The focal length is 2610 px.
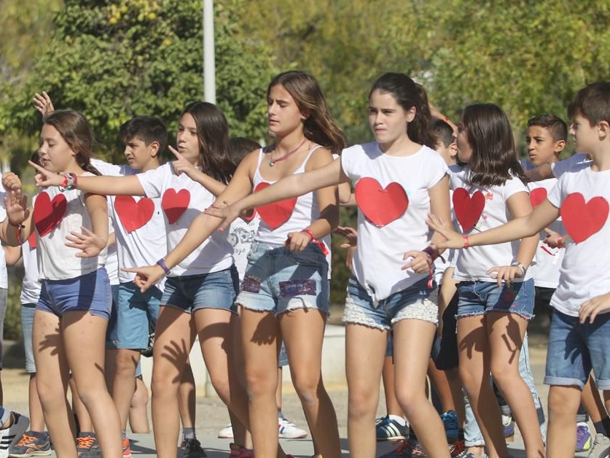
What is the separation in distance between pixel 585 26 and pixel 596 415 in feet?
58.8

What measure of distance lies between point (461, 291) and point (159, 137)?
10.6 ft

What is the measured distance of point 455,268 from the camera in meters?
13.7

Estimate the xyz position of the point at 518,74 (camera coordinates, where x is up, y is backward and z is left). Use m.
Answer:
(1.95, -32.96, -2.69)

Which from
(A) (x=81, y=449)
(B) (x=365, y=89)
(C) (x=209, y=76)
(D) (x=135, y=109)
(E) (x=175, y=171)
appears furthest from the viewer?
(B) (x=365, y=89)

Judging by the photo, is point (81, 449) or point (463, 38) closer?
point (81, 449)

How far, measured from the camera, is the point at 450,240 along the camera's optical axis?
35.3ft

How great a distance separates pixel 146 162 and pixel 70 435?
325cm

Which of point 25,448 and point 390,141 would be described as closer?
point 390,141

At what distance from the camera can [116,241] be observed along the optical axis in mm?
16237

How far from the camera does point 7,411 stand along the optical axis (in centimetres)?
1507

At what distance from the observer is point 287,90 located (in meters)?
12.0

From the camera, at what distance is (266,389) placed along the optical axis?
39.3 feet

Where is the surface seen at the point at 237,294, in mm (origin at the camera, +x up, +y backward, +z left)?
(-319, -12729, 327)

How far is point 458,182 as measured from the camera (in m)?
13.5

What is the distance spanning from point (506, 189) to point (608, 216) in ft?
8.55

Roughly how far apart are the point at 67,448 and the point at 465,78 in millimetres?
22014

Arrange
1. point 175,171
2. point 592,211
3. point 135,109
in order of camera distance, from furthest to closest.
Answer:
1. point 135,109
2. point 175,171
3. point 592,211

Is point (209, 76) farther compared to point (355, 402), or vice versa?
point (209, 76)

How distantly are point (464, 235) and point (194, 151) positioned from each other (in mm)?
1906

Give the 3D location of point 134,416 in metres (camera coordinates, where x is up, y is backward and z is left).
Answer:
(-1.33, -18.57, 1.22)

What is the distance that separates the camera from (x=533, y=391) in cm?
1516

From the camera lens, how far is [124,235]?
15.8 meters
